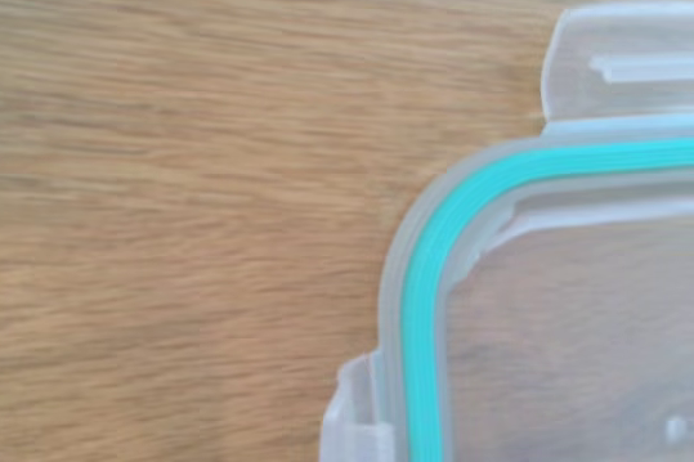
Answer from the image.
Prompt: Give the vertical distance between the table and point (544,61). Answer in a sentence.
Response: Point (544,61) is 0 millimetres above the table.

